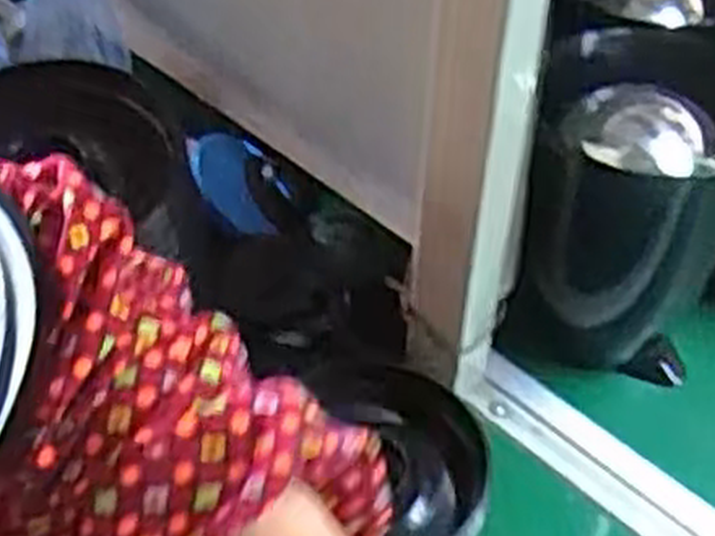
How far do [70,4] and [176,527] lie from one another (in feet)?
1.77

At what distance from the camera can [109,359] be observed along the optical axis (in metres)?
0.37

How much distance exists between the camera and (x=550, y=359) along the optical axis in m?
0.73

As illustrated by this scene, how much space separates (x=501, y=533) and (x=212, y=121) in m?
0.34

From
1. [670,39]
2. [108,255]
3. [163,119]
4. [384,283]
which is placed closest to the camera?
[108,255]

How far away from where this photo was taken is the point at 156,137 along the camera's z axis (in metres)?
0.58

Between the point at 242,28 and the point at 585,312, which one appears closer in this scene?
the point at 585,312

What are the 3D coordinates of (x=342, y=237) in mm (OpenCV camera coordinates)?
(-11, -20, 754)

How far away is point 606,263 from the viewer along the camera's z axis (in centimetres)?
66.9

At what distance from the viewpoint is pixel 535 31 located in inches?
21.90

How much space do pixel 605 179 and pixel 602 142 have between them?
21 millimetres

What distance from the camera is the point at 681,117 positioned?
0.63 metres

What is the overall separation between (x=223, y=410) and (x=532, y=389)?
0.38 meters

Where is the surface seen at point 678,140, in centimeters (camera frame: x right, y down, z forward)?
(17.7, -7.0, 62.0)

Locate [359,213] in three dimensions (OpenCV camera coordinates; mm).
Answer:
(2, -36, 735)

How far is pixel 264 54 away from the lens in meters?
0.79

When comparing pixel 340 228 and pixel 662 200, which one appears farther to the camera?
pixel 340 228

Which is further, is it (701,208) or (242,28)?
(242,28)

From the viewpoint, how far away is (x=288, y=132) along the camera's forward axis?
0.74 metres

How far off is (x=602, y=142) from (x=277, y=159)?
23.7cm

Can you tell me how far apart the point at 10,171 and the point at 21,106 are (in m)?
0.21

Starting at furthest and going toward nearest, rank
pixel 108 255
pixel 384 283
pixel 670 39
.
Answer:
pixel 384 283 → pixel 670 39 → pixel 108 255

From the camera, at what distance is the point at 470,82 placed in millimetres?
698
